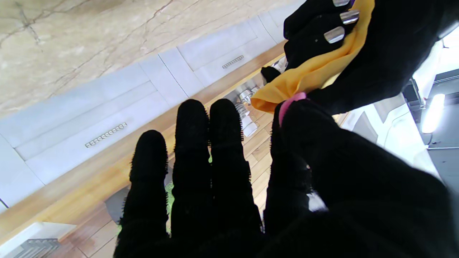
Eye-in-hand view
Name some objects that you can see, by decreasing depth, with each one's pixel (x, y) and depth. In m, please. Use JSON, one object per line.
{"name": "white drawer cabinet", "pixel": [273, 20], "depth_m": 0.634}
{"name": "white drawer cabinet", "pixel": [207, 58], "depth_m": 0.500}
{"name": "white drawer cabinet", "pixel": [48, 138], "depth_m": 0.329}
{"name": "white drawer cabinet", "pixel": [17, 181], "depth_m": 0.301}

